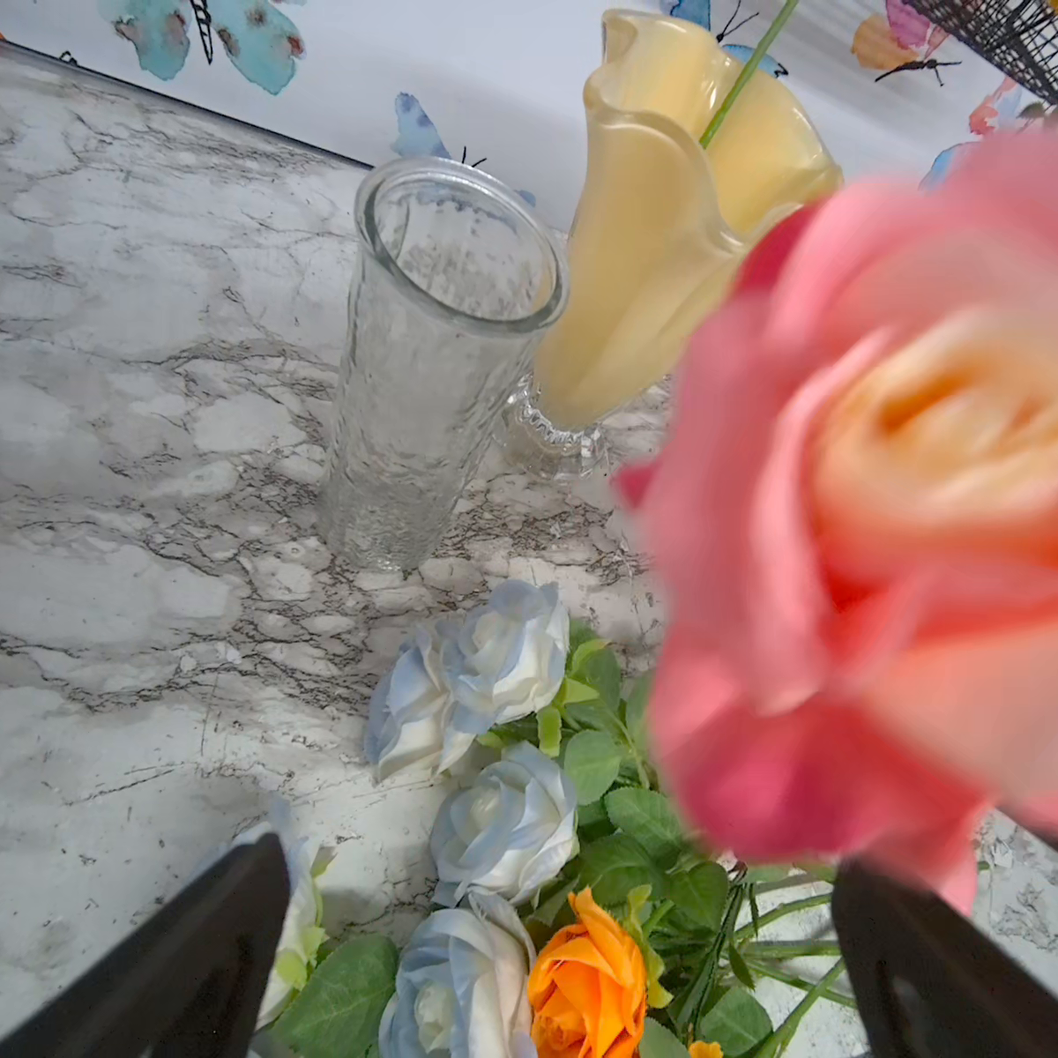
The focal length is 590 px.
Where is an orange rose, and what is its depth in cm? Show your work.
Pixel: (588, 982)
Opposite edges: (532, 973), (645, 973)
Size in the image = 645 - 532 = 113 px
True size ~ 4.4 cm
Depth = focal length * true size / size in the image = 590 * 4.4 / 113 = 23.0 cm
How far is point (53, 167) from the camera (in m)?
0.376
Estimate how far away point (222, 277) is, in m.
0.393
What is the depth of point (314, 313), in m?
0.410
